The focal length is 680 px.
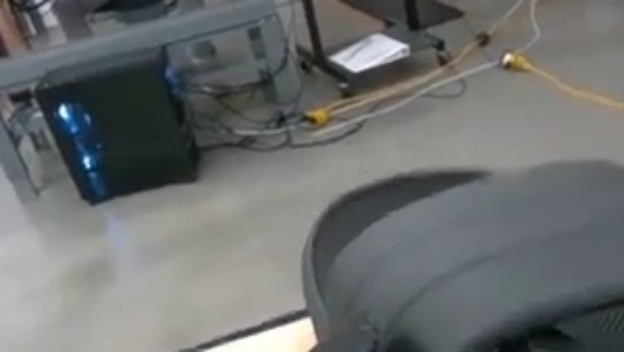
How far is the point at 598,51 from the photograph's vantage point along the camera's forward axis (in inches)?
117.71

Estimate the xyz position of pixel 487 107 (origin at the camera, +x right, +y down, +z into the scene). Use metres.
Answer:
(0.720, -0.277, 2.722)

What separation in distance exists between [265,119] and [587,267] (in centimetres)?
291.8

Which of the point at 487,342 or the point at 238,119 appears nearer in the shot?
the point at 487,342

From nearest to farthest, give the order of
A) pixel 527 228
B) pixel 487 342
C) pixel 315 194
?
pixel 487 342, pixel 527 228, pixel 315 194

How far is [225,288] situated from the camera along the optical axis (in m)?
2.029

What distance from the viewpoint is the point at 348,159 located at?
2598mm

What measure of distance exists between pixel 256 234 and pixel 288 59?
1.096 metres

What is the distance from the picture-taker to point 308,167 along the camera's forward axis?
2602 mm

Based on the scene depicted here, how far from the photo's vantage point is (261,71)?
313.9 centimetres

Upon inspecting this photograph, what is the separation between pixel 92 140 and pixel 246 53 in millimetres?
894

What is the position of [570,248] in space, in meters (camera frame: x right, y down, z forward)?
(0.042, 0.012, 0.106)

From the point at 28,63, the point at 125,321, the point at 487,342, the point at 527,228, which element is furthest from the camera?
the point at 28,63

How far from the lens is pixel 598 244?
106mm

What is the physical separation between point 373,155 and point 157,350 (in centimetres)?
112.4

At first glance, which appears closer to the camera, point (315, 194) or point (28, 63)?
point (315, 194)

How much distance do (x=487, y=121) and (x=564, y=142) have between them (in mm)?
354

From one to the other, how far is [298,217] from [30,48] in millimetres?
1401

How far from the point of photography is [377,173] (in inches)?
96.15

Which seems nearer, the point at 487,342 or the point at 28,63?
the point at 487,342

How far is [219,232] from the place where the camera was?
233.6cm

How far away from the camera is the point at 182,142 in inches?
107.00

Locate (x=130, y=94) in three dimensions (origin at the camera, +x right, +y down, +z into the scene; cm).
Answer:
(-67.6, -29.9, 263.3)
